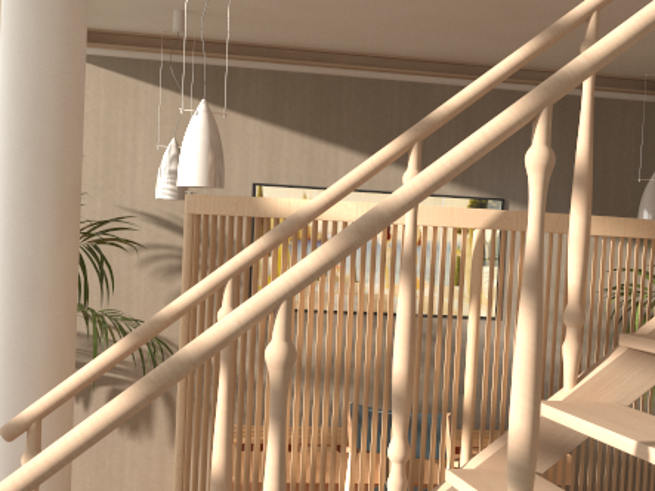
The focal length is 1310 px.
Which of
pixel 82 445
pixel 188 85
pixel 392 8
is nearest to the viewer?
pixel 82 445

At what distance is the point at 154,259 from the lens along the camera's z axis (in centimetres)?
656

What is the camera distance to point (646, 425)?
2.75m

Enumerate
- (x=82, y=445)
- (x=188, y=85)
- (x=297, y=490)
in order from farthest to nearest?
(x=188, y=85), (x=297, y=490), (x=82, y=445)

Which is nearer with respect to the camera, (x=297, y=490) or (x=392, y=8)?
(x=392, y=8)

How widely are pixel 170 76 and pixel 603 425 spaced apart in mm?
4249

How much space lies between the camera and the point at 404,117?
22.2 feet

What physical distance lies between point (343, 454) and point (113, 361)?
66cm

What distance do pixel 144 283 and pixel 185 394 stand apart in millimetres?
3188

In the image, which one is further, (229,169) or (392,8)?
(229,169)

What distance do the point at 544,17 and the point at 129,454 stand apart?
2982mm

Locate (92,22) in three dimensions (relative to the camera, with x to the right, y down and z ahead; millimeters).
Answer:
(-1072, -1015, 6206)

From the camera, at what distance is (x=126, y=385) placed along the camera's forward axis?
6.55 m

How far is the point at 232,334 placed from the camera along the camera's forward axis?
2086 mm

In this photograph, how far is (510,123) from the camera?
2154 mm

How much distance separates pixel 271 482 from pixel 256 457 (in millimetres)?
1241

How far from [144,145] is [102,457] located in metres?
1.55

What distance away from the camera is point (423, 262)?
10.7 ft

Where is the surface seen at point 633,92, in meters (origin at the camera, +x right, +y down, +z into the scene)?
(1.61, -0.80, 6.87)

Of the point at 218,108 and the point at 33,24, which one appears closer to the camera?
the point at 33,24

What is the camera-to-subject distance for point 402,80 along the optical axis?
6.75 metres

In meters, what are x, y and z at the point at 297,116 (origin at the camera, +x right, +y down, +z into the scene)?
(-0.14, -0.65, 6.67)

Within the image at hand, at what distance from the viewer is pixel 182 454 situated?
342 cm
